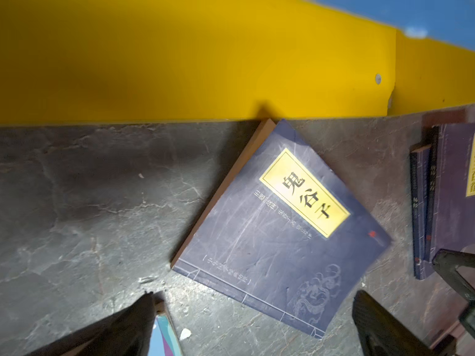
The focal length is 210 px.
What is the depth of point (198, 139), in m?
0.16
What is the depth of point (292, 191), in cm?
16.9
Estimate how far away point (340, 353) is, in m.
0.26
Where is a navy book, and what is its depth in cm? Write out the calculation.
Location: (280, 231)
Opposite edges: (246, 305), (333, 172)
Apparent span = sqrt((333 - 246)^2 + (305 - 172)^2) = 159 px
Real span ≈ 13.1 cm
Depth = focal length * real span / apparent span = 210 * 13.1 / 159 = 17.3 cm
